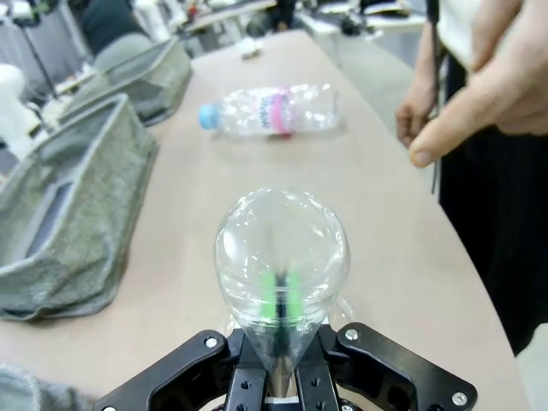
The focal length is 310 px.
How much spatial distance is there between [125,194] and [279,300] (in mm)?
266

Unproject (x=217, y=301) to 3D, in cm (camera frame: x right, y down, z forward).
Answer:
(-4.0, 6.5, 21.9)

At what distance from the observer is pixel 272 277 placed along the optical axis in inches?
3.98

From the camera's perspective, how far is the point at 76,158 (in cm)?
43.0

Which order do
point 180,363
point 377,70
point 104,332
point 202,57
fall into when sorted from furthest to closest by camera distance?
1. point 377,70
2. point 202,57
3. point 104,332
4. point 180,363

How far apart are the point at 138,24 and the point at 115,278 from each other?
73.43 inches

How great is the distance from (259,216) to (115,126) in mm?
284

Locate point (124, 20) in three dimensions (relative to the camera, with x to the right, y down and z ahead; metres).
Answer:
(-0.841, -1.081, 1.404)

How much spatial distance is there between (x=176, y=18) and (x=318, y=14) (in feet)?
3.860

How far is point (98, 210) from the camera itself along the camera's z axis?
25.5cm

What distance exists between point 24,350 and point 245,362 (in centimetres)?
29.0

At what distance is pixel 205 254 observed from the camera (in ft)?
0.836

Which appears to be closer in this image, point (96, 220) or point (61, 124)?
point (96, 220)

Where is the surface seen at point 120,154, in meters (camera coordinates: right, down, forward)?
(-0.169, -0.063, 0.316)

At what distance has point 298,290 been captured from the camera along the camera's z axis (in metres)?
0.099

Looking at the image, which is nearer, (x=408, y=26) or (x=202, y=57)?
(x=202, y=57)

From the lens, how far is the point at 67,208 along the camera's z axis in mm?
213

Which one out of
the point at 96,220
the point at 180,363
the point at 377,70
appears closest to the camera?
the point at 180,363

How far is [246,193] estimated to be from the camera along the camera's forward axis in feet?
0.971

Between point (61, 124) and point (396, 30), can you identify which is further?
point (396, 30)

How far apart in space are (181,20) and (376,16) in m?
1.399

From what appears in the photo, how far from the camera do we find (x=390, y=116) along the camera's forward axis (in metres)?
1.909

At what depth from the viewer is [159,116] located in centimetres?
48.8
